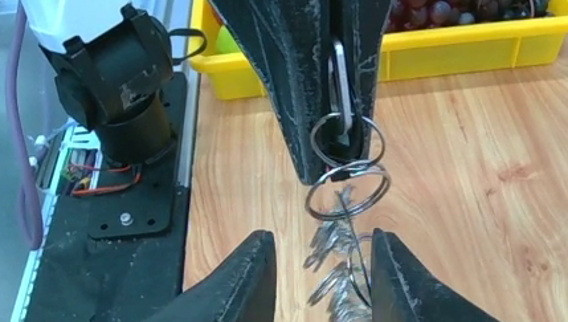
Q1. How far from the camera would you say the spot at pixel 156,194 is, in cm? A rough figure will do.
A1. 50 cm

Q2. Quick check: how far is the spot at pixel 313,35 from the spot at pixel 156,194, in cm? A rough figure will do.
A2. 41 cm

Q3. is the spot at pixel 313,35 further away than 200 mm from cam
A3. No

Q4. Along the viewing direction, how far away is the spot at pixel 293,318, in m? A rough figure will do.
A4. 0.42 m

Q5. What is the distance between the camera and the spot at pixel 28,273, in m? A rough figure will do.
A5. 0.47 m

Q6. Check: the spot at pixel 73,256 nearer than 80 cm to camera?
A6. Yes

